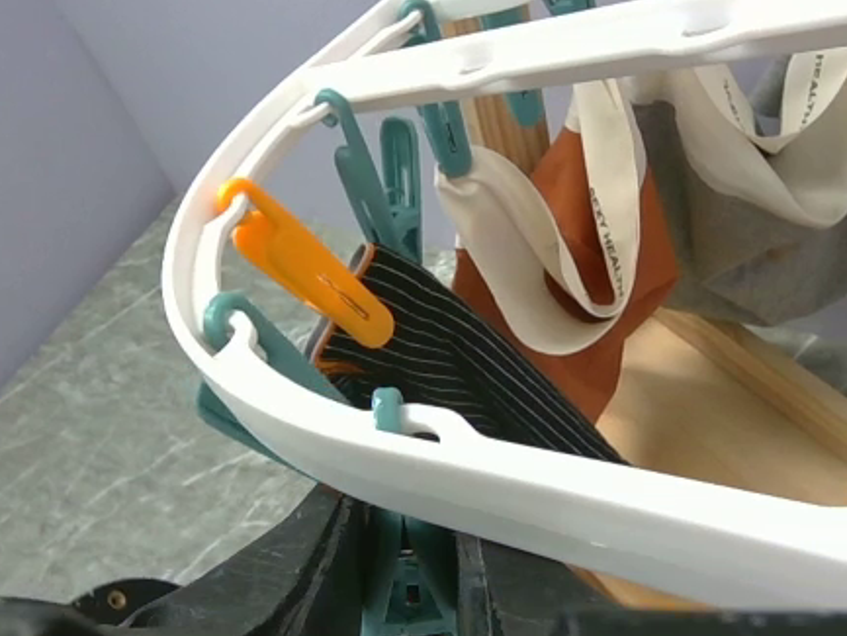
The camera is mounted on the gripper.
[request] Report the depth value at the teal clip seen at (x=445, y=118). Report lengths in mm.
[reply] 295
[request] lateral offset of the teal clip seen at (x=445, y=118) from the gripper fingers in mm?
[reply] 6 right
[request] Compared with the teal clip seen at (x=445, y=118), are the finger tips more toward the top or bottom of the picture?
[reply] bottom
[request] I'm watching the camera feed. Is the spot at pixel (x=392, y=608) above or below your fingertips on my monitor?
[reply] below
